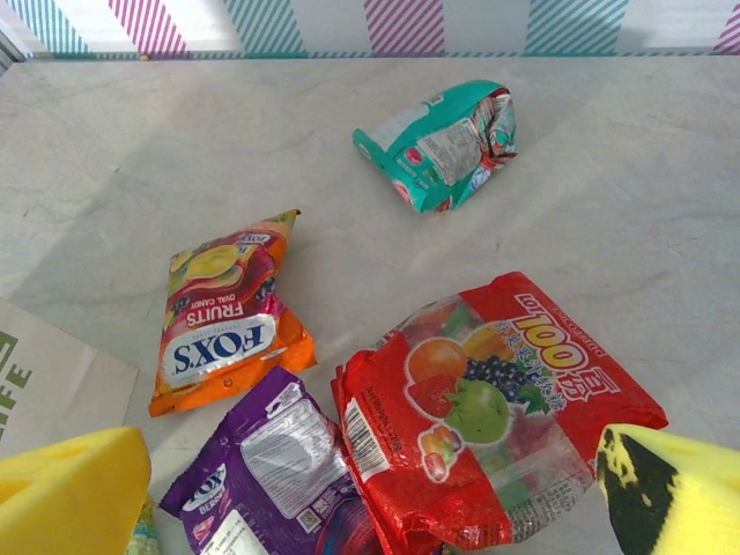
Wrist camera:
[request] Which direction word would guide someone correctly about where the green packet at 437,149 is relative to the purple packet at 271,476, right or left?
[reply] Right.
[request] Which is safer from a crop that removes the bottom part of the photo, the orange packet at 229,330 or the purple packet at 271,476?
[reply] The orange packet.
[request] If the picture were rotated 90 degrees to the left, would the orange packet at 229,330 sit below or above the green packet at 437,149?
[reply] Below.
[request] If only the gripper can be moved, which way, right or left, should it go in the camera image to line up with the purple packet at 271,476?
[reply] Left.
